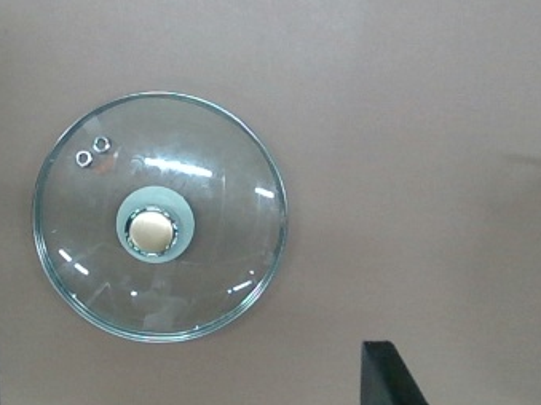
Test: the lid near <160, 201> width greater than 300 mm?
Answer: No.
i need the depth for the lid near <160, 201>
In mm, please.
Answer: 559 mm.
